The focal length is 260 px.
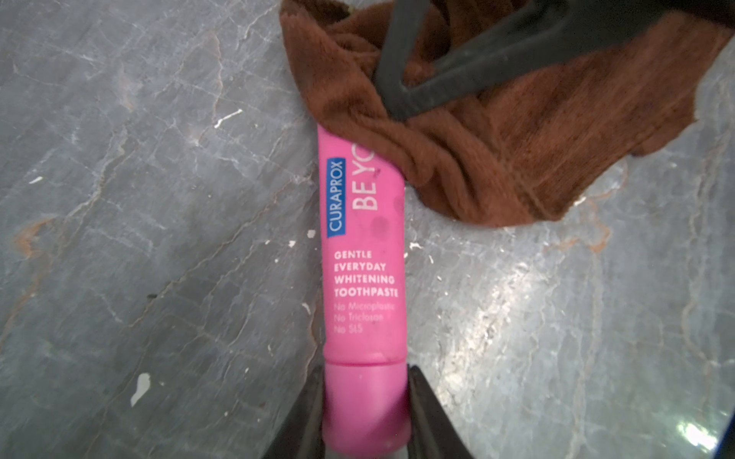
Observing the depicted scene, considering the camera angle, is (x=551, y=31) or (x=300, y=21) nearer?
(x=551, y=31)

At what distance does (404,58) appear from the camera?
90mm

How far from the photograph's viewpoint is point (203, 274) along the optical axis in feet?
0.37

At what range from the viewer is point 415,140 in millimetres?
102

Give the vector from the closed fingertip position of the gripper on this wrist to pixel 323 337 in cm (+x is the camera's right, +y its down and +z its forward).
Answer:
(-1.8, -0.9, 1.3)

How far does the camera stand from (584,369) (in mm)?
106

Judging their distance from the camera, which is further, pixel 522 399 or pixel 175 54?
pixel 175 54

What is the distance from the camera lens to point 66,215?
4.62 inches

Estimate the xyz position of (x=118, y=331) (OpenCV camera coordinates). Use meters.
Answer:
(-0.103, 0.039, 0.108)

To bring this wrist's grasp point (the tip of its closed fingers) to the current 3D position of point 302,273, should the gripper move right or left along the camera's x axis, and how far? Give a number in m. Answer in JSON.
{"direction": "left", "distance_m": 0.028}

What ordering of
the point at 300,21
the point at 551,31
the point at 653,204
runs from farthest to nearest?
the point at 653,204, the point at 300,21, the point at 551,31

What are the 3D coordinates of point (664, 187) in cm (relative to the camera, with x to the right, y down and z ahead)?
(14.3, -2.0, 12.3)

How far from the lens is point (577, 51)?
7.2 centimetres

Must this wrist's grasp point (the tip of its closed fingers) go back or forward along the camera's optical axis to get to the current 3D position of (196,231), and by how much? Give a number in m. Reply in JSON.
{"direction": "forward", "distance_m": 0.021}

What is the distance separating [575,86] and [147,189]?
0.20 metres

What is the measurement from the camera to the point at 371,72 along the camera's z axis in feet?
0.34

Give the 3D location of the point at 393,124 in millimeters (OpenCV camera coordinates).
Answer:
(11, -40, 103)

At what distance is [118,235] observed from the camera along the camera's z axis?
0.380ft

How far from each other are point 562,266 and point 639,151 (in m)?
0.07

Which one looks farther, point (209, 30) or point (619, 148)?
point (209, 30)

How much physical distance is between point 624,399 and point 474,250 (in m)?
0.08

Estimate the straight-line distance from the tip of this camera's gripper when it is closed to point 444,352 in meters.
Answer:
0.04

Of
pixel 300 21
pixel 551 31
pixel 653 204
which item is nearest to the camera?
pixel 551 31

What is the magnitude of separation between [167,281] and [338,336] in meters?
0.09

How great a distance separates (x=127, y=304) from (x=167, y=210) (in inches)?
1.60

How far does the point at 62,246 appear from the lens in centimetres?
11.4

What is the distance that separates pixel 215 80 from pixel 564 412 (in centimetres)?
21.3
